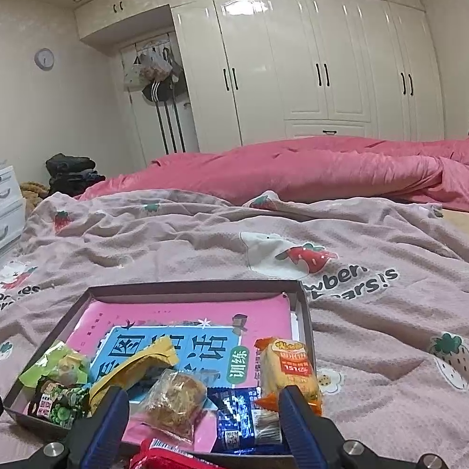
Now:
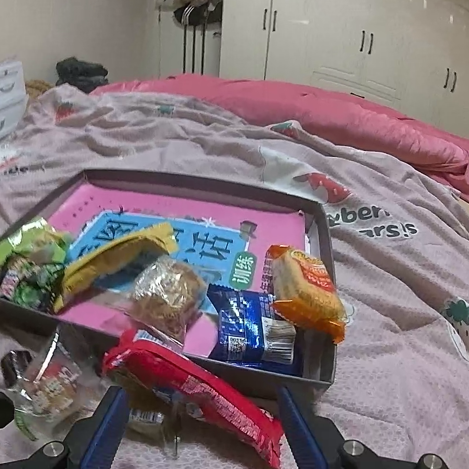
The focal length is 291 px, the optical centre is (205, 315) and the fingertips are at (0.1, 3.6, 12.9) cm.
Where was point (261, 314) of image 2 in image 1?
[250, 407]
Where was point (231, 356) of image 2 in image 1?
[229, 447]
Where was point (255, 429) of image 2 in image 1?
out of view
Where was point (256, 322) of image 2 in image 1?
[247, 415]
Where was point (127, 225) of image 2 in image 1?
[135, 339]
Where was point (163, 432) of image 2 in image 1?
out of view
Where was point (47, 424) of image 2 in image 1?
out of view
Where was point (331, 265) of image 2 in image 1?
[312, 345]
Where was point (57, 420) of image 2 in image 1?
out of view
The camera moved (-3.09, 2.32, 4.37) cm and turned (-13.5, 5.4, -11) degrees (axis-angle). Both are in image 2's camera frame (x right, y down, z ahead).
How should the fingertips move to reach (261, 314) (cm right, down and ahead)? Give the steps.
Match in image 1: (250, 407)
Lens distortion: small
With the camera's turn undone = (250, 407) rotated by (13.5, -5.4, 11) degrees = (210, 339)
Disparity in x = 210 - 261 = -51 px
Pixels from centre = 210 - 205 = 5 px
Depth = (focal length × move right - pixels from centre × move ahead) / disparity = (291 × (-3.09) - 5 × 4.37) / (-51) = (-899.19 - 21.85) / (-51) = -921.04 / (-51) = 18.1 cm
Right of the camera = (x - centre x) × depth / focal length = (261 - 205) × 18.1 / 291 = 3.5 cm
Down from the camera = (y - centre y) × depth / focal length = (314 - 315) × 18.1 / 291 = -0.1 cm
Offset = (right, down, depth) - fingertips = (3.5, -0.1, 18.1) - (0.1, 3.6, 12.9) = (3.4, -3.7, 5.2) cm
Between the fingers? no
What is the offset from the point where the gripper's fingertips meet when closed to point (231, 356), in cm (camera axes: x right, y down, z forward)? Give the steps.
Match in image 1: (229, 447)
Lens distortion: large, but it has little effect on this depth
With the camera's turn undone = (229, 447) rotated by (13.5, -5.4, 11) degrees = (183, 371)
Disparity in x = 183 - 231 = -48 px
Pixels from centre = 183 - 205 = -22 px
Depth = (focal length × move right - pixels from centre × move ahead) / disparity = (291 × (-3.09) - (-22) × 4.37) / (-48) = (-899.19 - (-96.14)) / (-48) = -803.05 / (-48) = 16.7 cm
Right of the camera = (x - centre x) × depth / focal length = (231 - 205) × 16.7 / 291 = 1.5 cm
Down from the camera = (y - centre y) × depth / focal length = (356 - 315) × 16.7 / 291 = 2.4 cm
Offset = (right, down, depth) - fingertips = (1.5, 2.4, 16.7) - (0.1, 3.6, 12.9) = (1.4, -1.2, 3.8) cm
Between the fingers? no
